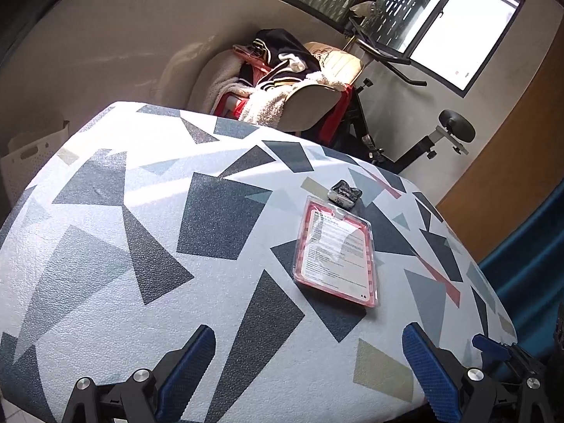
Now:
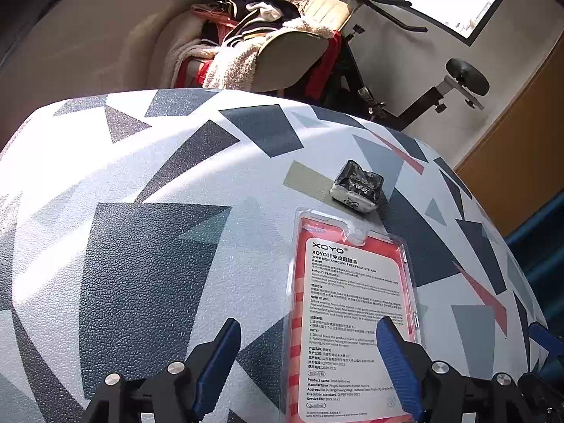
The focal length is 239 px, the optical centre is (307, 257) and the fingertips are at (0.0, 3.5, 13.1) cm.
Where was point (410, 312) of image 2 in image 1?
[369, 256]
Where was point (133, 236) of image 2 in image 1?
[218, 191]
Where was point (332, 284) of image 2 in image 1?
[323, 229]
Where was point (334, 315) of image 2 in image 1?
[323, 241]
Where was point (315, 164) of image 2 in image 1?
[320, 180]
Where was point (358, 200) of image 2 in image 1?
[343, 199]
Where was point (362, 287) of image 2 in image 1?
[339, 235]
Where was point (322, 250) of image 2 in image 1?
[319, 215]
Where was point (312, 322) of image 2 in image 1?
[311, 239]
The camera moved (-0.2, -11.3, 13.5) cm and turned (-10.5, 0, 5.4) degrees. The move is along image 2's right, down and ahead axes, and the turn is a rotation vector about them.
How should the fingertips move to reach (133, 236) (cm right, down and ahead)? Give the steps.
Same point in image 1: (218, 191)
Lens distortion: significant, but it mostly cancels in the depth
Without the rotation = (218, 191) rotated by (10.5, 0, -5.4) degrees = (204, 150)
Disparity in y = 150 - 236 = -86 px
Pixels from centre = 150 - 257 = -107 px
Depth = (focal length × move down - pixels from centre × move ahead) / disparity = (239 × (-11.3) - (-107) × 13.5) / (-86) = (-2700.7 - (-1444.5)) / (-86) = -1256.2 / (-86) = 14.6 cm
Right of the camera ≈ -13.2 cm
Down from the camera ≈ -1.7 cm
From the fingertips = (right, down, depth) - fingertips = (-13.2, -1.7, 14.6) - (0.0, 3.5, 13.1) = (-13.2, -5.2, 1.5) cm
Would closing now pinch that exact spot? no
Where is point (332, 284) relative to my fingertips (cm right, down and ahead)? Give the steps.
Same point in image 1: (323, 229)
Lens distortion: small
Without the rotation = (323, 229) rotated by (10.5, 0, -5.4) degrees = (319, 182)
Disparity in y = 182 - 284 = -102 px
Pixels from centre = 182 - 257 = -75 px
Depth = (focal length × move down - pixels from centre × move ahead) / disparity = (239 × (-11.3) - (-75) × 13.5) / (-102) = (-2700.7 - (-1012.5)) / (-102) = -1688.2 / (-102) = 16.6 cm
Right of the camera = (x - centre x) × depth / focal length = (332 - 307) × 16.6 / 239 = 1.7 cm
Down from the camera = (y - centre y) × depth / focal length = (284 - 257) × 16.6 / 239 = 1.9 cm
From the fingertips = (right, down, depth) - fingertips = (1.7, 1.9, 16.6) - (0.0, 3.5, 13.1) = (1.7, -1.6, 3.5) cm
Would closing now pinch that exact spot? no
